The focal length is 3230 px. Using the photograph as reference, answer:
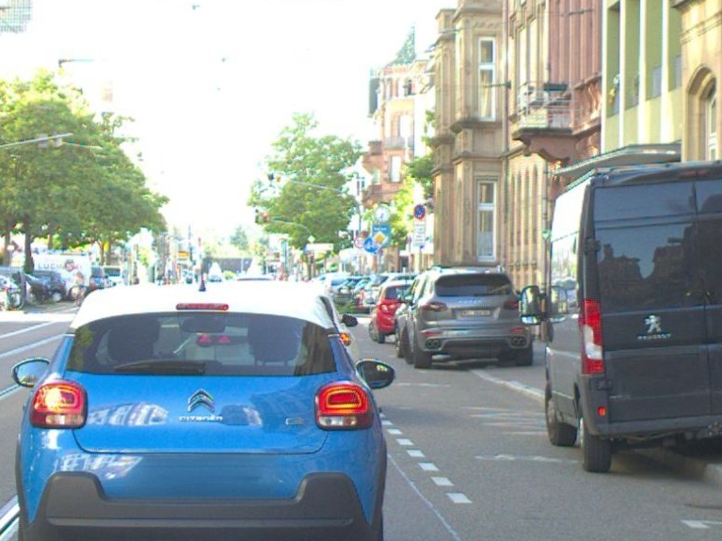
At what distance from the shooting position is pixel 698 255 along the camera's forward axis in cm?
2615

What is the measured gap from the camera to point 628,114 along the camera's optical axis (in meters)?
60.0

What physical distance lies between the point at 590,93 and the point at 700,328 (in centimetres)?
4152

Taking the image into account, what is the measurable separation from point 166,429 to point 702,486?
11.6 meters

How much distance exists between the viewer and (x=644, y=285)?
1028 inches

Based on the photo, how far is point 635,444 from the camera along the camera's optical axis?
2671cm

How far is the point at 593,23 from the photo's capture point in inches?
2712

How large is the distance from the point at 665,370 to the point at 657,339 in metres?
0.26

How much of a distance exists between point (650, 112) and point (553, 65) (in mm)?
21741

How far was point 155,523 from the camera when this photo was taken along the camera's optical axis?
13975mm

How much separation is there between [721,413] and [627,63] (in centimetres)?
3672

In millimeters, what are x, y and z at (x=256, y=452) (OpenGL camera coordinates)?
(-457, -787, -14022)

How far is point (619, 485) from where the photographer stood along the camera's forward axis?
24.9 m

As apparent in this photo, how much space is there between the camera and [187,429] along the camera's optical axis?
1405cm

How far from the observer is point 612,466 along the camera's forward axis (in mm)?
27079

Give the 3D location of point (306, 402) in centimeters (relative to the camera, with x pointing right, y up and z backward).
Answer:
(-24, -58, -1415)

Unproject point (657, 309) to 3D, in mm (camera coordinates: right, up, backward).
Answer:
(2387, -308, -26055)
